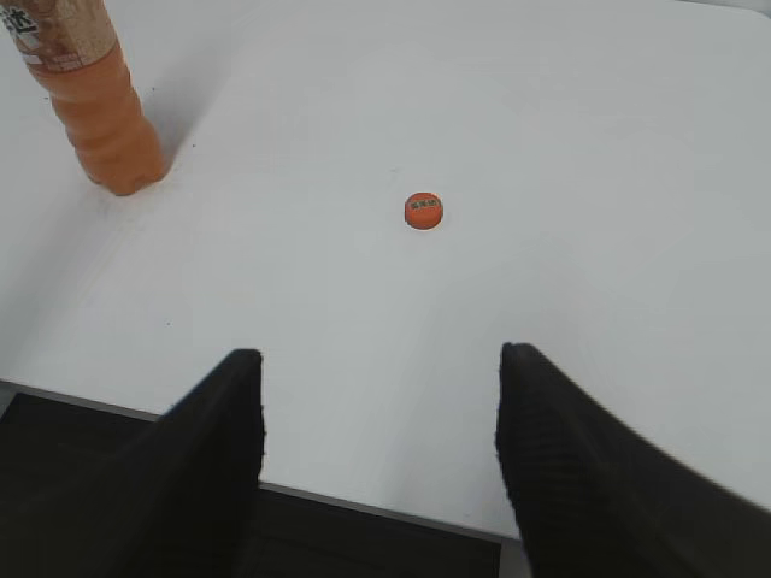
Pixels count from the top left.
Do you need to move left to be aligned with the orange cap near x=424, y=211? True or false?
false
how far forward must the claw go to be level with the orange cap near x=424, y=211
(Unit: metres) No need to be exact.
0.32 metres
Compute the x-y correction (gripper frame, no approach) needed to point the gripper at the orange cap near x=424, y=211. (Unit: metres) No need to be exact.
0.04 metres to the right / 0.07 metres down
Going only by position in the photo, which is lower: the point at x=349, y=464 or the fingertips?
the point at x=349, y=464
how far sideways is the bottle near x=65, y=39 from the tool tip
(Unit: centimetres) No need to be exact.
19 centimetres to the left
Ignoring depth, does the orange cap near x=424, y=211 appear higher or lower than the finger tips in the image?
higher
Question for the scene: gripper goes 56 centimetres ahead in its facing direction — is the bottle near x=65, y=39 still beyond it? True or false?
false
